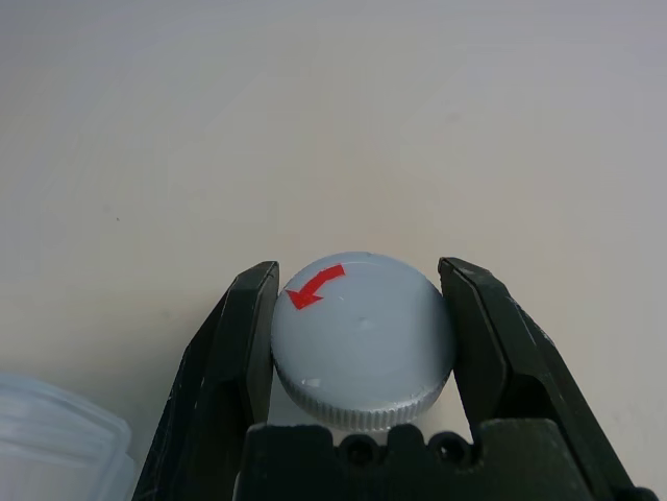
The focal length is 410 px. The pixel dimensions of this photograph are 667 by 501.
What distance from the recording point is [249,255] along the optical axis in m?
0.176

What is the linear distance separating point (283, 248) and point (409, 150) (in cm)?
8.7

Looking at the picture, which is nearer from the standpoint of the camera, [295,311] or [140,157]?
[295,311]

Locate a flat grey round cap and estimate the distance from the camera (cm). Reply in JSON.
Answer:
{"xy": [360, 338], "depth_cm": 10.3}

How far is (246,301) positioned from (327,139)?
5.90 inches

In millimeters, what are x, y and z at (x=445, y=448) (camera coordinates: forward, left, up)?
(63, -18, -31)

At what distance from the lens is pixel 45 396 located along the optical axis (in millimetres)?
138

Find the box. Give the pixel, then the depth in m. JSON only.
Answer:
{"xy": [52, 444], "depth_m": 0.128}

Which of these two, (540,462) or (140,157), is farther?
(140,157)

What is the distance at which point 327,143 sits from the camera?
0.733 ft

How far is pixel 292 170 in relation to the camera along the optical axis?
211mm

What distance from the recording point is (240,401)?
3.15 inches

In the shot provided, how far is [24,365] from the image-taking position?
0.148 metres

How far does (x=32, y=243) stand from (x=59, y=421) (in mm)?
103

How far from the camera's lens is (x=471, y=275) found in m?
0.106

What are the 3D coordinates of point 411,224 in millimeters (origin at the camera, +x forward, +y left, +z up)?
(177, -36, 11)

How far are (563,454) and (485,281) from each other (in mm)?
50

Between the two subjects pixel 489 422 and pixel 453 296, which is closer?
pixel 489 422

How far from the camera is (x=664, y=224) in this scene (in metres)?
0.166
